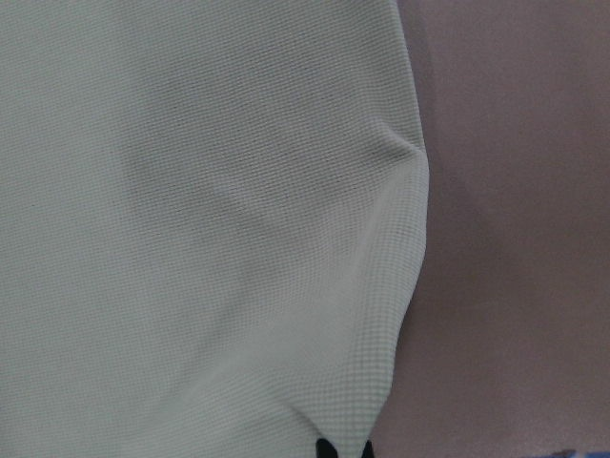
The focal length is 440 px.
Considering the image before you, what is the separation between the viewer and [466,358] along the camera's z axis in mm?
217

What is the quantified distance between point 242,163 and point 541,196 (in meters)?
0.15

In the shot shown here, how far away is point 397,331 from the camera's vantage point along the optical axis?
0.17 meters

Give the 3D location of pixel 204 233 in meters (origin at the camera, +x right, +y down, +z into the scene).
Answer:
(-0.054, 0.003, 0.235)

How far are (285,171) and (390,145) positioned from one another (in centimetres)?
5.5

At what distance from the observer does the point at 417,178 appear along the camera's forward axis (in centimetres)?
21.4

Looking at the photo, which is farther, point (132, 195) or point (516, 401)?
point (132, 195)

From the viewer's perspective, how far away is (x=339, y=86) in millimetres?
224

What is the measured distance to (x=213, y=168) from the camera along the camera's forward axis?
23.4 centimetres

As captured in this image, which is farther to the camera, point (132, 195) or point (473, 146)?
point (132, 195)

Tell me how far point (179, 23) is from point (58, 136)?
94 millimetres

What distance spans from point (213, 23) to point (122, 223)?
0.12m

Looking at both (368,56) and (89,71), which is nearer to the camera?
(368,56)

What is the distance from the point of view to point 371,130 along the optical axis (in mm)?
221

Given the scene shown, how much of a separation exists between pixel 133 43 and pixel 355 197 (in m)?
0.15

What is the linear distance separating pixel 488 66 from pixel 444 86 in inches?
0.88

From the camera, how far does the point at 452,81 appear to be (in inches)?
8.53

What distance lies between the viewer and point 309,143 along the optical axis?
0.23 m

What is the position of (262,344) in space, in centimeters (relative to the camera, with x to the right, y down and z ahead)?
(-2.1, 5.6, 21.0)

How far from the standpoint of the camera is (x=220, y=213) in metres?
0.23

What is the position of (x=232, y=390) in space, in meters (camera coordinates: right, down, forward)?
(-0.034, 0.075, 0.204)
